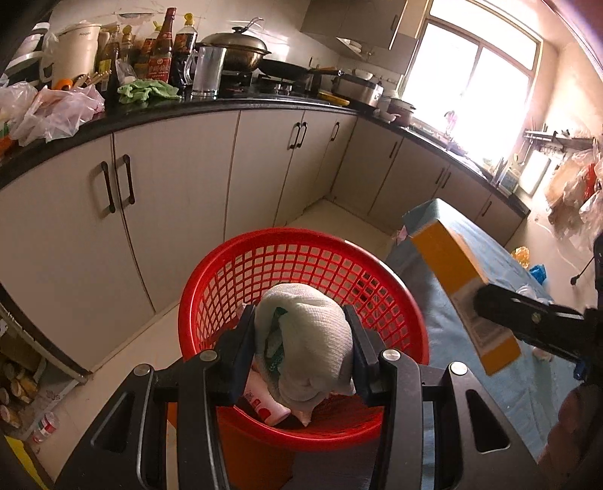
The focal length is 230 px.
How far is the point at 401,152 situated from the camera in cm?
138.7

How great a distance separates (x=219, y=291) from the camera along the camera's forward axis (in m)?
0.20

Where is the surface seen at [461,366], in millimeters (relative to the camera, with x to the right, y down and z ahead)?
(60, 43, 63)

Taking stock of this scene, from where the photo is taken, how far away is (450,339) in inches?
7.31

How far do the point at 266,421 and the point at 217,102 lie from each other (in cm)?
67.6

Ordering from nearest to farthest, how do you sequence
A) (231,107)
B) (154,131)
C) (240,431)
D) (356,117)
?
(240,431), (154,131), (231,107), (356,117)

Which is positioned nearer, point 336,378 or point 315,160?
point 336,378

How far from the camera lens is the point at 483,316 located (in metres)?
0.09

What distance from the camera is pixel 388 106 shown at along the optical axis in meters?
1.54

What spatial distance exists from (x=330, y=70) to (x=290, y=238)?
103.9cm

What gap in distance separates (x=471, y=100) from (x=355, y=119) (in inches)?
46.86

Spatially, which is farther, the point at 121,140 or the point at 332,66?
the point at 332,66

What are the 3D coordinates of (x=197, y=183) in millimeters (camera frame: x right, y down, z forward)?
(-308, -202, 629)

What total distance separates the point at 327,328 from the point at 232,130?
0.70m

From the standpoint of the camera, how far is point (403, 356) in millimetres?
74

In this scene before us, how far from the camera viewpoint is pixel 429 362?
0.529 ft

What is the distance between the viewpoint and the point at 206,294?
0.19 metres

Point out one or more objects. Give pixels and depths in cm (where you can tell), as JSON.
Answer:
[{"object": "pink-and-white package", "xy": [264, 405], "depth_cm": 18.0}, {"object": "red mesh basket", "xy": [302, 264]}, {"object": "black counter", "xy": [189, 107], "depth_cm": 43.8}, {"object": "crumpled white paper towel wad", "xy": [313, 339], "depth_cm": 7.6}]
